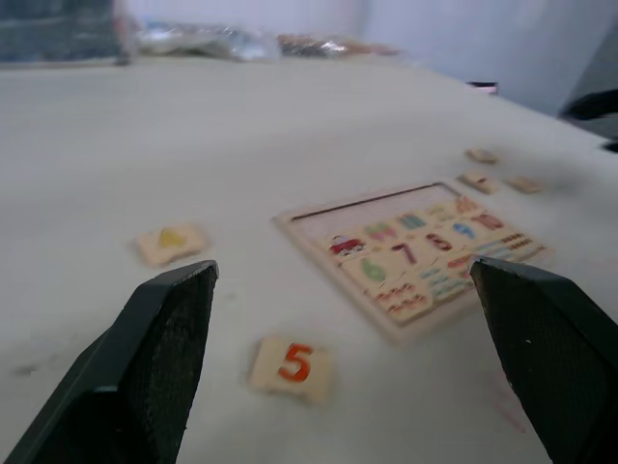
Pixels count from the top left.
(1) Depth check: which is nearer the camera, the point at [298, 388] or the point at [493, 275]?
Solution: Pretty sure it's the point at [493, 275].
(2) How far is the point at [451, 288] from me, looking through this camera (m)?
Solution: It's roughly 0.25 metres from the lens.
(3) What distance is the point at [528, 308] from the camera at (m)?
Solution: 0.08 metres or so.
(4) Compute the norm of the vector from the point at [493, 275] to the point at [193, 339]. Use m.
Solution: They're about 0.07 metres apart.
(5) i need the depth for the point at [193, 339]
Use m.
Solution: Somewhere near 0.08 metres.
(6) depth of the point at [344, 336]
Use m.
Solution: It's about 0.20 metres away.
